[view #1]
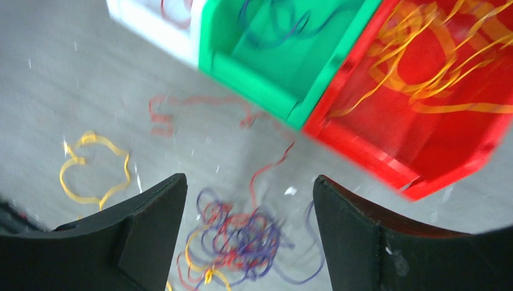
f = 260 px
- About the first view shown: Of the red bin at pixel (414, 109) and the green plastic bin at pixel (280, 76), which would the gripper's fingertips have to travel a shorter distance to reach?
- the green plastic bin
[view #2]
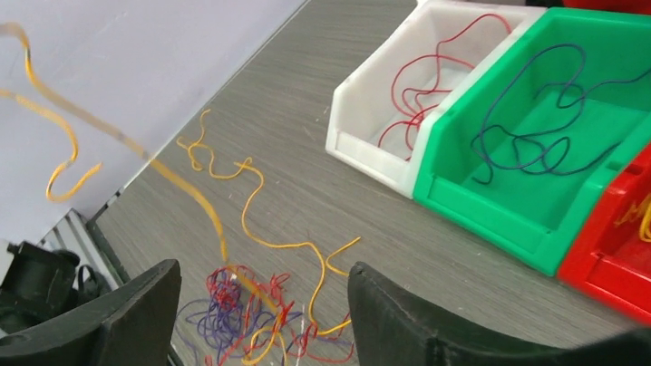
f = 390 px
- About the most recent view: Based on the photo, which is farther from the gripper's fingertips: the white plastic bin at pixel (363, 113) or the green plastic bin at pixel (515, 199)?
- the white plastic bin
